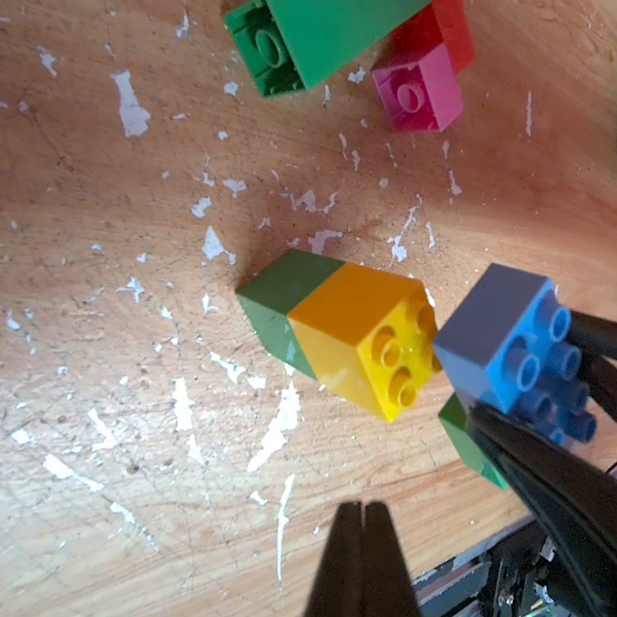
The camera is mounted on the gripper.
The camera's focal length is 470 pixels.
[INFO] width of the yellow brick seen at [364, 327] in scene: 5 cm
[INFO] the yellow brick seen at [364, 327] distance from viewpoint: 14 cm
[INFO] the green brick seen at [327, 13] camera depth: 16 cm
